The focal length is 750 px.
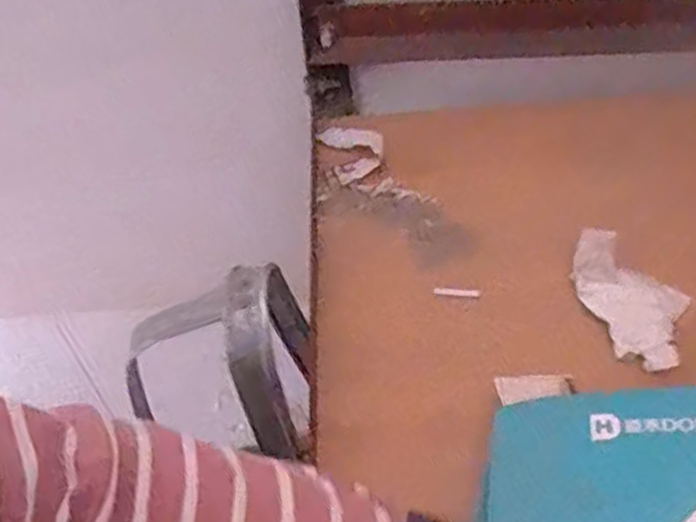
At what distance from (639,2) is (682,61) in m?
0.074

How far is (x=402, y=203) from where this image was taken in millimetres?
650

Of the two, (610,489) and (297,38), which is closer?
(610,489)

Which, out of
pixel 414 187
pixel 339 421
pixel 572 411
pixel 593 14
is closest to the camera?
pixel 572 411

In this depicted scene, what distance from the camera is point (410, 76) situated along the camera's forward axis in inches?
28.25

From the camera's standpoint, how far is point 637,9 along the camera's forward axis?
2.380 ft

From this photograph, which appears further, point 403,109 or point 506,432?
point 403,109

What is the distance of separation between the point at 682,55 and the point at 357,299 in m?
0.407

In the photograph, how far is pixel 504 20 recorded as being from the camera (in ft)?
2.376

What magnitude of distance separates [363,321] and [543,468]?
18.4 centimetres

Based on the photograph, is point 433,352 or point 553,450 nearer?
point 553,450

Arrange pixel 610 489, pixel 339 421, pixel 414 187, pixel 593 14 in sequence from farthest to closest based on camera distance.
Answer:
pixel 593 14
pixel 414 187
pixel 339 421
pixel 610 489

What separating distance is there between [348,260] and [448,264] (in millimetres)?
81

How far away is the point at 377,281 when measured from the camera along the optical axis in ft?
1.952

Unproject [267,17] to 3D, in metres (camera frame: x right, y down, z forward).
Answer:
(-0.072, -0.217, 0.672)

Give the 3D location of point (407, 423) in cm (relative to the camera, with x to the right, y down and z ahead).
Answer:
(4.1, 11.2, 51.8)

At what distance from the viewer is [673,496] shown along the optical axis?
401 millimetres

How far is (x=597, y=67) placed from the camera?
0.712 metres

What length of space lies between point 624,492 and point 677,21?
1.647ft

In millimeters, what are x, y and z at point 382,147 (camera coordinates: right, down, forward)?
(32, -102, 680)

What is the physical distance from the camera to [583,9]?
0.727 meters

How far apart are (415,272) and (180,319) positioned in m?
0.212

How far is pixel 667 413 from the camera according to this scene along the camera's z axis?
441mm
